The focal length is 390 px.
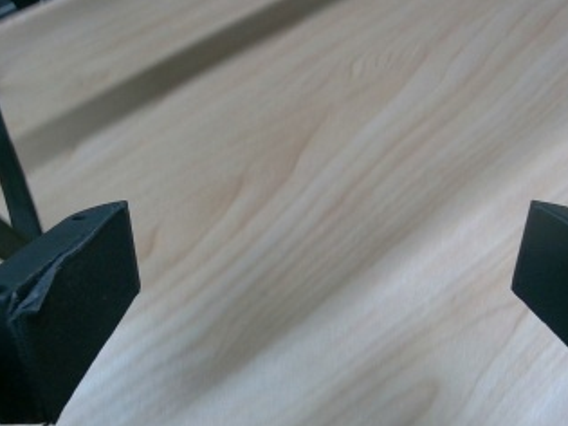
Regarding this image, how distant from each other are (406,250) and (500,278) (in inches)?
1.52

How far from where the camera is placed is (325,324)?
158 mm

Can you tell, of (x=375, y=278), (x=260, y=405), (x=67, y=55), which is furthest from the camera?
(x=67, y=55)

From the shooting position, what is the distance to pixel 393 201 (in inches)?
7.43

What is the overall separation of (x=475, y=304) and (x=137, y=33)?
329 mm

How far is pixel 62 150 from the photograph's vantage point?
25.2cm

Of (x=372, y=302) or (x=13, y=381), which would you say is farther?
(x=372, y=302)

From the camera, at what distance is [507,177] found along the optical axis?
0.187 m

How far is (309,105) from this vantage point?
0.794ft

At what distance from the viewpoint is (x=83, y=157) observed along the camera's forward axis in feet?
0.802

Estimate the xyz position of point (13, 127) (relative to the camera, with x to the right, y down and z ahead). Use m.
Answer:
(-0.191, -0.060, 0.276)

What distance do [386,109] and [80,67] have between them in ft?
0.802

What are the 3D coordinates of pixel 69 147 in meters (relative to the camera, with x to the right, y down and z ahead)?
(-0.138, -0.043, 0.253)

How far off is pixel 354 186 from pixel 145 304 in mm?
114

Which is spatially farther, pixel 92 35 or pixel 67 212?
pixel 92 35

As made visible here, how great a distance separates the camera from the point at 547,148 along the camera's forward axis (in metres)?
0.193

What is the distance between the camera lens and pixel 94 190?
226 millimetres

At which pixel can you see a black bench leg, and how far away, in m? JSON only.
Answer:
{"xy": [0, 150], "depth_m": 0.259}
